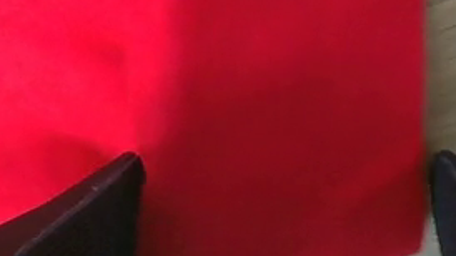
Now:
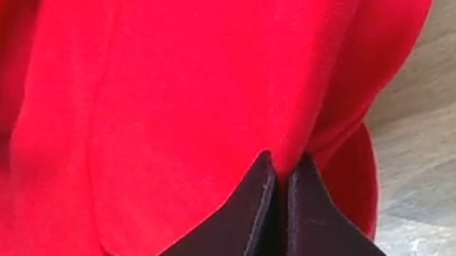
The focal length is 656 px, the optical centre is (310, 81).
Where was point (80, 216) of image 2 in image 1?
out of view
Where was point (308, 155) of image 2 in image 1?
on the gripper
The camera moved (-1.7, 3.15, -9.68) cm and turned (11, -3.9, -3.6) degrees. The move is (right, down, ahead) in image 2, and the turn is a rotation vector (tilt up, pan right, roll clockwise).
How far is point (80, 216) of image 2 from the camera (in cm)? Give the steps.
Match in image 1: out of view, so can't triangulate
Depth ≈ 27.3 cm
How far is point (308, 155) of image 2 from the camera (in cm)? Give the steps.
Match in image 1: it moves with the camera, so can't triangulate
Depth ≈ 14.4 cm
